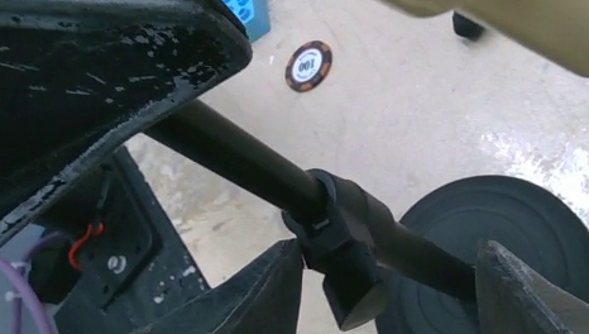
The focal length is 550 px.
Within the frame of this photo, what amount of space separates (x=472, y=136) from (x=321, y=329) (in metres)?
0.139

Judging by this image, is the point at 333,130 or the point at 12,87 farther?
the point at 333,130

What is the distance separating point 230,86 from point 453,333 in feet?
0.913

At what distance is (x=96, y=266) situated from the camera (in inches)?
17.92

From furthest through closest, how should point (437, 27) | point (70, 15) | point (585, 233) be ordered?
point (437, 27)
point (585, 233)
point (70, 15)

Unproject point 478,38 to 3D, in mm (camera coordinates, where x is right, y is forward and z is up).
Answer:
(109, 314, 76)

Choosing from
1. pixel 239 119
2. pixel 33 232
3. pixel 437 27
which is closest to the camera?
pixel 437 27

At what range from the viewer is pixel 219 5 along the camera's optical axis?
85 mm

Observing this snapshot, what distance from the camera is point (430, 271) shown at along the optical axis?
189mm

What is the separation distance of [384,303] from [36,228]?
1.612ft

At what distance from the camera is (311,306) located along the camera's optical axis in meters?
0.323

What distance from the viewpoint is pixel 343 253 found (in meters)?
0.141

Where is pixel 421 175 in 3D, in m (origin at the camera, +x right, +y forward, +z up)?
(0.072, 0.305, -0.005)

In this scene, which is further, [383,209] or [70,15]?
[383,209]

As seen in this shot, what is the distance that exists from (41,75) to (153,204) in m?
0.374

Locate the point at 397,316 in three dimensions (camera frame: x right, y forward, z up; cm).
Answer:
(5.2, 26.8, -7.5)

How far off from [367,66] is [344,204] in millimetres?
233

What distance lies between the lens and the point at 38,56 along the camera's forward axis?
85 millimetres

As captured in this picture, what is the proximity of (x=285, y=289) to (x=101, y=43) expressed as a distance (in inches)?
2.31

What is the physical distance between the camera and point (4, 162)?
0.339ft

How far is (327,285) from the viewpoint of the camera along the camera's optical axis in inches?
5.49

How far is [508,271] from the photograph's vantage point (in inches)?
4.23

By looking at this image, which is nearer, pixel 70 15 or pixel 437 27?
pixel 70 15
